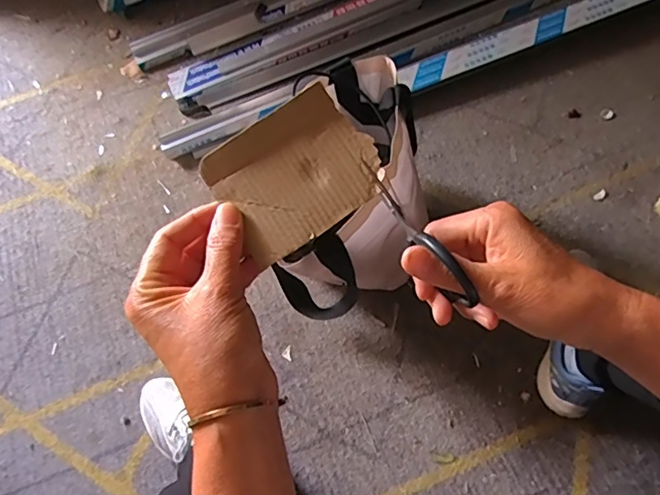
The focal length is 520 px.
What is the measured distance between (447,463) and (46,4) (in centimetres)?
134.8

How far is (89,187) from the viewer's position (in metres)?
1.027

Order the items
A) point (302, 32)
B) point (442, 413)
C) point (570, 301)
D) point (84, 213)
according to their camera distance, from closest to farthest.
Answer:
point (570, 301)
point (442, 413)
point (84, 213)
point (302, 32)

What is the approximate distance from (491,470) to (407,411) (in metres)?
0.147

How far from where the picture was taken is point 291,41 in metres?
1.125

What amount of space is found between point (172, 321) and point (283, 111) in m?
0.147

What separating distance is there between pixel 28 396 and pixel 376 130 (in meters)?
0.714

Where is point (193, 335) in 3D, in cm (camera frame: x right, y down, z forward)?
(-7.5, 4.8, 28.4)

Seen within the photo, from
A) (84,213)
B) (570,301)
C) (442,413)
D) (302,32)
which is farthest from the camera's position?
(302,32)

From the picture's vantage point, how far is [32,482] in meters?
0.796

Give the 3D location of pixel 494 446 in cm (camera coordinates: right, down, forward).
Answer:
(24.9, 30.2, 78.8)

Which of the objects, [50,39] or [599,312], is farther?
[50,39]

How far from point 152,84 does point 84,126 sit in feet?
0.561

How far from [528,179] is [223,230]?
816mm

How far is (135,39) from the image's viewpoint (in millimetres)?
1192

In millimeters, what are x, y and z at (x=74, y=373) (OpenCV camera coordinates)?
(-428, 211, 870)

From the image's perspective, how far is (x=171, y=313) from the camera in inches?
11.65

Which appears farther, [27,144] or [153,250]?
[27,144]

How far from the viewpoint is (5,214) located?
100.7 cm

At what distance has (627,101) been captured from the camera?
3.527 ft

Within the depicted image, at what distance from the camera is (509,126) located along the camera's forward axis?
1.043 m

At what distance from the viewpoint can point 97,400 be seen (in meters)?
0.851

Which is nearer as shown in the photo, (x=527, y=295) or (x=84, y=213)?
(x=527, y=295)
